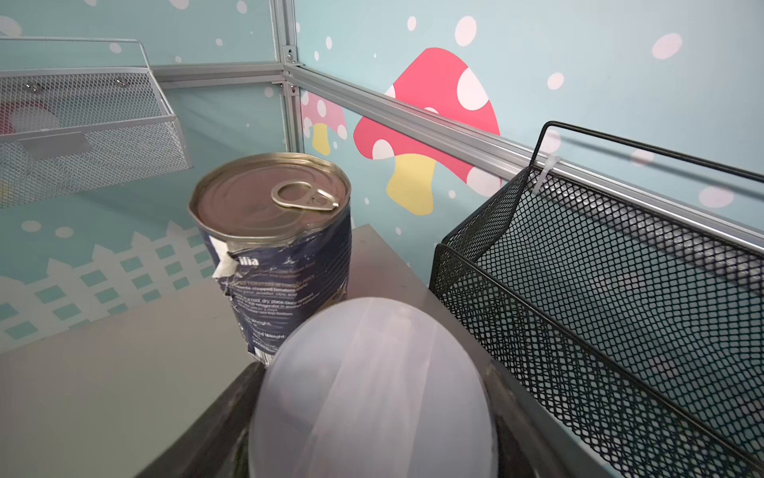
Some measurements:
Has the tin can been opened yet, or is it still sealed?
It still looks sealed, with its pull ring in place on top.

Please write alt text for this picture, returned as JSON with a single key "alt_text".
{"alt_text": "A tin can with a torn dark blue label near mesh baskets, in front of pale blue walls decorated with mushrooms."}

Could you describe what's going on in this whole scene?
A tin can with a dark blue, partly torn label stands on a plain surface, behind a smooth, rounded whitish object at the bottom of the view. A black mesh basket is on the right and a white mesh basket hangs on the left. The pale blue walls behind are decorated with red and yellow mushrooms, white dots and a picket fence.

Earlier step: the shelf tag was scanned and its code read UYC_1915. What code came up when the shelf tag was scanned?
UYC_1915

